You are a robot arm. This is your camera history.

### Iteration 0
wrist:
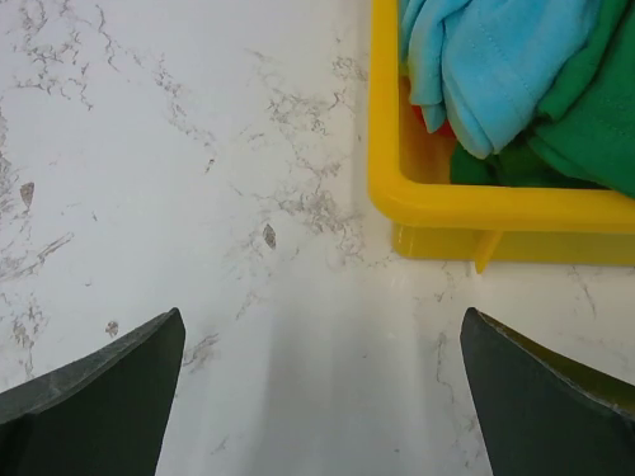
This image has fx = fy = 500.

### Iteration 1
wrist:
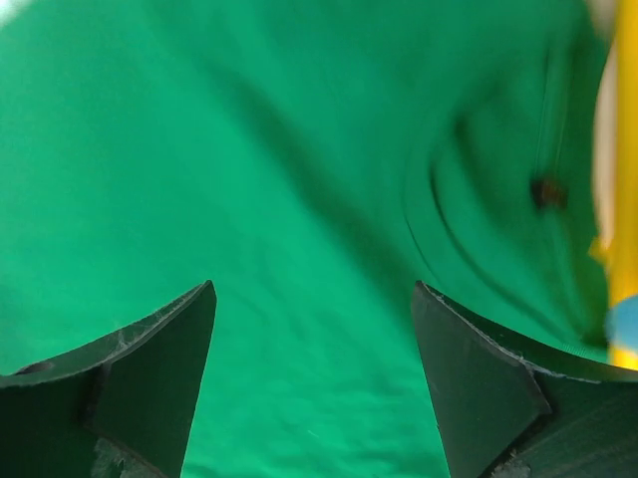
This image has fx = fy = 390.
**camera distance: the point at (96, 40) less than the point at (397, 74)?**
No

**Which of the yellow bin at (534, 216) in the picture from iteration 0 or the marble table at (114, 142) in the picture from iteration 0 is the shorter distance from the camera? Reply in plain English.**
In the comparison between the yellow bin at (534, 216) in the picture from iteration 0 and the marble table at (114, 142) in the picture from iteration 0, the closer to the camera is the yellow bin.

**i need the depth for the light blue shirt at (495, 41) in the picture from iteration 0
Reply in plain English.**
In camera coordinates, the light blue shirt at (495, 41) in the picture from iteration 0 has a depth of 17.7 centimeters.

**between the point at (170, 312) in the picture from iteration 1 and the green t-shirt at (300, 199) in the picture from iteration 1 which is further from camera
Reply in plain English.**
Checking the point at (170, 312) in the picture from iteration 1 against the green t-shirt at (300, 199) in the picture from iteration 1, the farther from the camera turns out to be the green t-shirt at (300, 199) in the picture from iteration 1.

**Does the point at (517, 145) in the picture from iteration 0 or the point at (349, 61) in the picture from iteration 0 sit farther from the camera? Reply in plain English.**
In terms of distance to the camera, between the point at (517, 145) in the picture from iteration 0 and the point at (349, 61) in the picture from iteration 0 the larger belongs to the point at (349, 61) in the picture from iteration 0.

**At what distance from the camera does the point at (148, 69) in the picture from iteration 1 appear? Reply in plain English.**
The distance from the camera to the point at (148, 69) in the picture from iteration 1 is 23.7 centimeters.

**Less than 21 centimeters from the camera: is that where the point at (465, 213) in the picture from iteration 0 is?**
Yes

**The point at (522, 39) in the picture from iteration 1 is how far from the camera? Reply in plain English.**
The camera depth at the point at (522, 39) in the picture from iteration 1 is 17.4 centimeters.

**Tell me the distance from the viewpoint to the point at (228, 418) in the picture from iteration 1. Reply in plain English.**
The distance between the camera and the point at (228, 418) in the picture from iteration 1 comes out to 27.9 centimeters.

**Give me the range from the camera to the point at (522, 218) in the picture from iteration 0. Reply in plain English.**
The point at (522, 218) in the picture from iteration 0 sits 16.7 centimeters from the camera.

